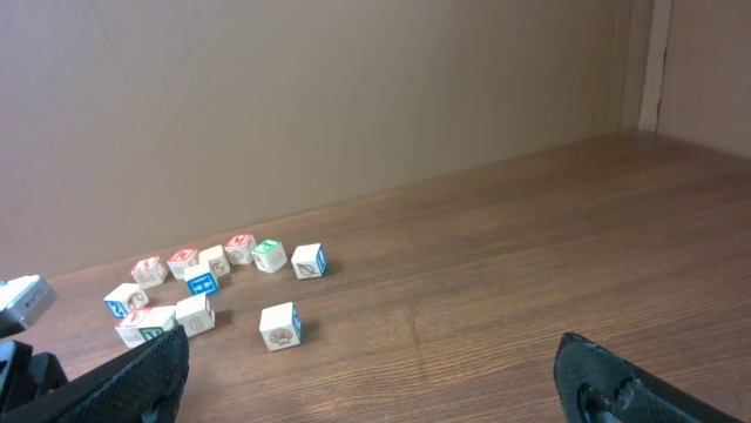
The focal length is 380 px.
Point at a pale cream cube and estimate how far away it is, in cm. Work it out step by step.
Location: (196, 317)
Edges: (188, 299), (202, 331)
Apparent size = √((202 - 188)² + (331 - 299)²) = 35 px
Real size ≈ 3.8 cm
Distance from the camera = focal length · real size / apparent size = 380 · 3.8 / 35 = 41.3 cm
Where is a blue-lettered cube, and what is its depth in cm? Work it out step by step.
Location: (309, 257)
Edges: (293, 263), (325, 259)
Apparent size = √((325 - 293)² + (263 - 259)²) = 32 px
Real size ≈ 3.8 cm
Distance from the camera = focal length · real size / apparent size = 380 · 3.8 / 32 = 45.1 cm
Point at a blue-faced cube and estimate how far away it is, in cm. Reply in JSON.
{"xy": [126, 299], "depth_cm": 45.4}
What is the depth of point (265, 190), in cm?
61.0
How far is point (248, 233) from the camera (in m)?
0.60
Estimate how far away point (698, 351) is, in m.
0.27
